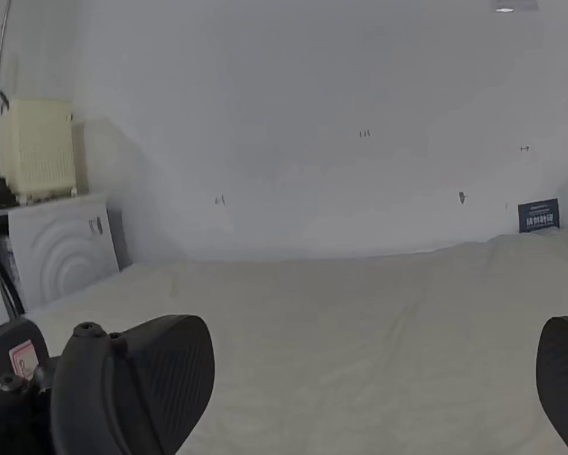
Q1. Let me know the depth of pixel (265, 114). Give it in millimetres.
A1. Approximately 1278 mm.

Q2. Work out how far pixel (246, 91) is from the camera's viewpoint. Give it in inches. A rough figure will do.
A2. Approximately 51 in.

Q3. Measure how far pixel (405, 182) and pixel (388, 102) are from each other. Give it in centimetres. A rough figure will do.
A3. Approximately 31 cm.

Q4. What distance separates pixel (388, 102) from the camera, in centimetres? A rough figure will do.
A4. Approximately 111 cm.

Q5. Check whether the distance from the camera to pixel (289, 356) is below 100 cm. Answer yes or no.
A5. Yes.

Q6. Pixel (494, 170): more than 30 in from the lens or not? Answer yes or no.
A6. Yes.

